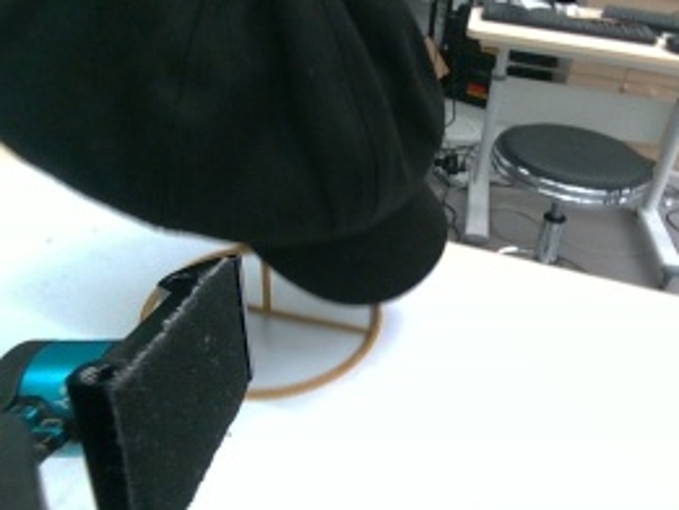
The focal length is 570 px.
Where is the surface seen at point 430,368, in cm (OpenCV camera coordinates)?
(5.8, 7.1, 35.1)

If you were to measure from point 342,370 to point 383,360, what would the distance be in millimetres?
28

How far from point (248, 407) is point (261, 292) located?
10.7 centimetres

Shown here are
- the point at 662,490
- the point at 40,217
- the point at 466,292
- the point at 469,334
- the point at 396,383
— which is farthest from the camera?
the point at 40,217

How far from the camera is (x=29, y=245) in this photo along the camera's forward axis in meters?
0.455

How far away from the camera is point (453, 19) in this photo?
257.1 cm

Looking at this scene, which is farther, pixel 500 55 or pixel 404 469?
pixel 500 55

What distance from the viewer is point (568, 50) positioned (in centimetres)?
124.1

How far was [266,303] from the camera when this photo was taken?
394 mm

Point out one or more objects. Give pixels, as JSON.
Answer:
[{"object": "cap", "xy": [199, 100]}]

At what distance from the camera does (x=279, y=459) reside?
0.972 ft

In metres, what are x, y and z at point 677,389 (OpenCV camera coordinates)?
(0.217, 0.087, 0.337)

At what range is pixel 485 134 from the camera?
5.673 feet

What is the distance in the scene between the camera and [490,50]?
2534 millimetres

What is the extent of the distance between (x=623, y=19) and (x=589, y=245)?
657mm

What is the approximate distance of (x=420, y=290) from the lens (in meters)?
0.417

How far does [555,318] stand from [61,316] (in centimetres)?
33.4

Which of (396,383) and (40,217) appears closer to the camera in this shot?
(396,383)
